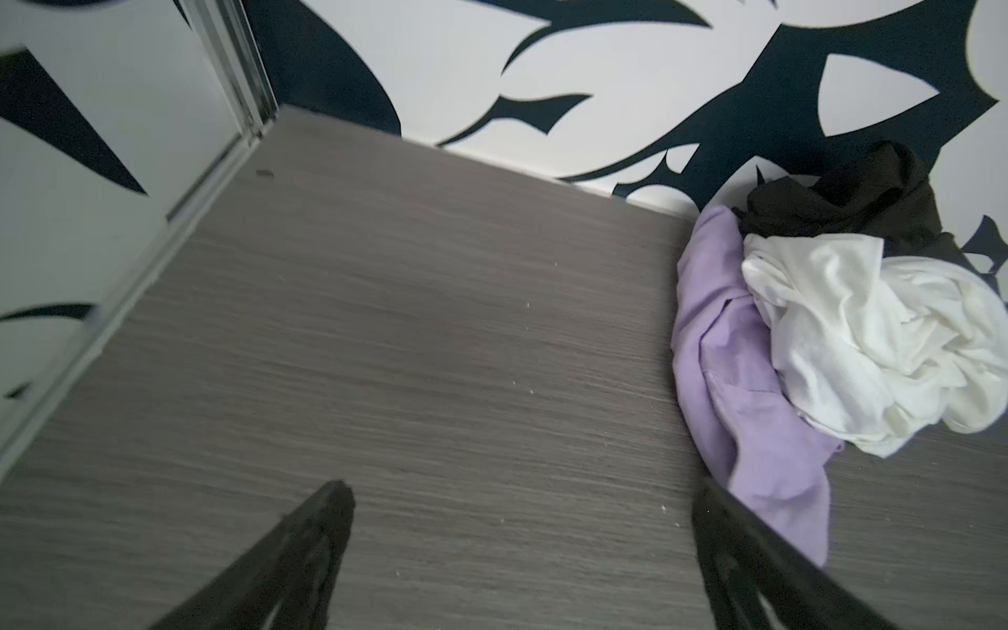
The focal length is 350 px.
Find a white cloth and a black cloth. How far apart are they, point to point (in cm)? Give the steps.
White cloth: at (887, 333), depth ≈ 24.9 cm
Black cloth: at (873, 198), depth ≈ 28.3 cm
Gap in the image plane ≈ 10.2 cm
Depth gap = 28.3 − 24.9 = 3.4 cm
Distance = √(gap in the image plane² + depth gap²) = √(10.2² + 3.4²) = 10.8 cm
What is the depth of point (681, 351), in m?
0.294
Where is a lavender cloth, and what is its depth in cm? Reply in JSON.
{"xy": [764, 453], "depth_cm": 25.1}
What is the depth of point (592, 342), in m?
0.311
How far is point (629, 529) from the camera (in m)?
0.240
